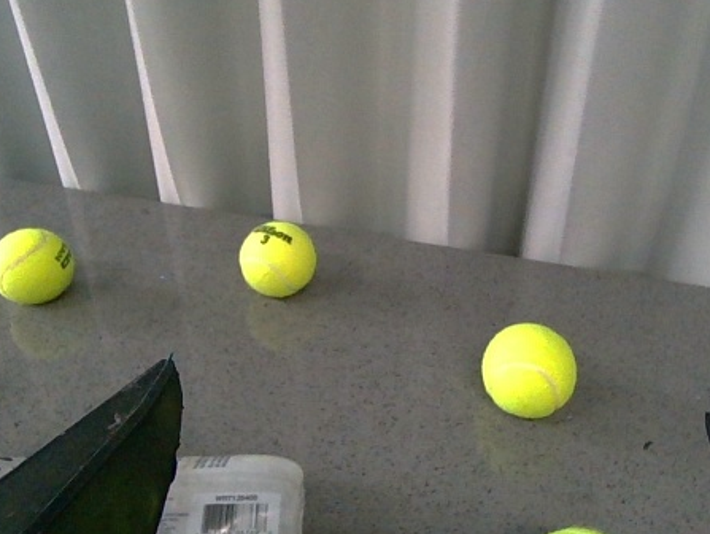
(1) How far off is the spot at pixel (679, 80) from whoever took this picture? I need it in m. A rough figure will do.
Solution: roughly 0.55 metres
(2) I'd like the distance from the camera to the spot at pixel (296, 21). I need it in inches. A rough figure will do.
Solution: roughly 23 inches
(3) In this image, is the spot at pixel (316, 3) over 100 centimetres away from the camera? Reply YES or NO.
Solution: NO
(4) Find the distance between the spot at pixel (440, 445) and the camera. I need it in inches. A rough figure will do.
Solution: roughly 18 inches
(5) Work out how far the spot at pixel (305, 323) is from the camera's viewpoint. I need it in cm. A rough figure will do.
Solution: roughly 57 centimetres
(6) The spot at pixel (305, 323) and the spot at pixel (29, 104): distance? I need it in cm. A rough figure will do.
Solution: roughly 47 centimetres
